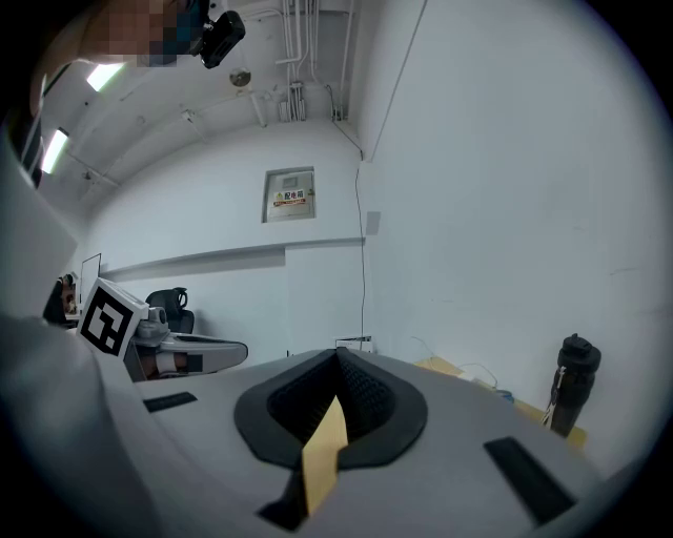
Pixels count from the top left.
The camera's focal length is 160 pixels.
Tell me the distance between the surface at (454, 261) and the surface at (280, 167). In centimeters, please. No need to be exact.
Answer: 160 cm
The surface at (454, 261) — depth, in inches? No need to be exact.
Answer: 19 in
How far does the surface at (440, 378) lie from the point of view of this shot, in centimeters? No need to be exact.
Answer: 6 cm
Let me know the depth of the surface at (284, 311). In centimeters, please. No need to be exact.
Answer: 127 cm
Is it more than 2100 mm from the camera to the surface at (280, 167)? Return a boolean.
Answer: false
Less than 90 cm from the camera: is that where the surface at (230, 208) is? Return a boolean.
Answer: false
